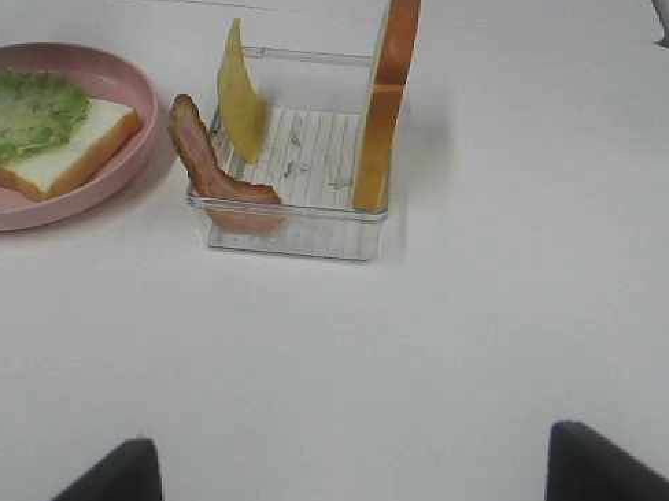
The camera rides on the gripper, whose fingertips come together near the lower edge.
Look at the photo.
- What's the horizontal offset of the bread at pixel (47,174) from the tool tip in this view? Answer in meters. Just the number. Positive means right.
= -0.20
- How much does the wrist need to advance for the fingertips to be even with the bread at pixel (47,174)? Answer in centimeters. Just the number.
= 38
